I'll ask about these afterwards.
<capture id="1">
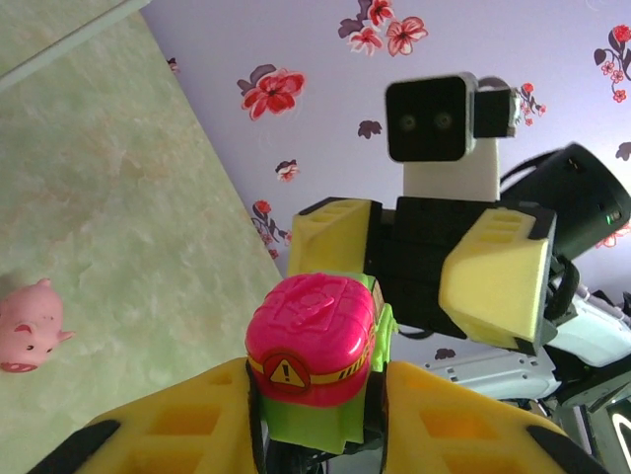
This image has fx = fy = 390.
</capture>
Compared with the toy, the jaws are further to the right in the image.
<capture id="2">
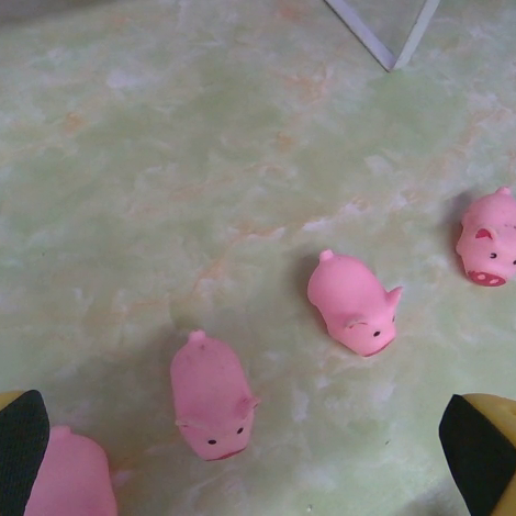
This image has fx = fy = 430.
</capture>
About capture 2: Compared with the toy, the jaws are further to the left in the image.
